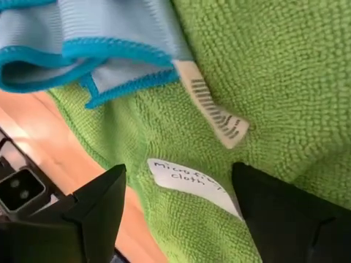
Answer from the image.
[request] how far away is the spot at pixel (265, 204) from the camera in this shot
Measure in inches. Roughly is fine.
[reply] 3
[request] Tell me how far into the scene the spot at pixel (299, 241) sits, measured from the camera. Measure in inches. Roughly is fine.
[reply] 3
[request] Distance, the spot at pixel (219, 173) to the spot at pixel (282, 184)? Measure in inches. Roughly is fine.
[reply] 1
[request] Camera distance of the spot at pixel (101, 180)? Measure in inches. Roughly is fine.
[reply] 3
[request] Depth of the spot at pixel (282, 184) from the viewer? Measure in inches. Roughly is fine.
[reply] 3
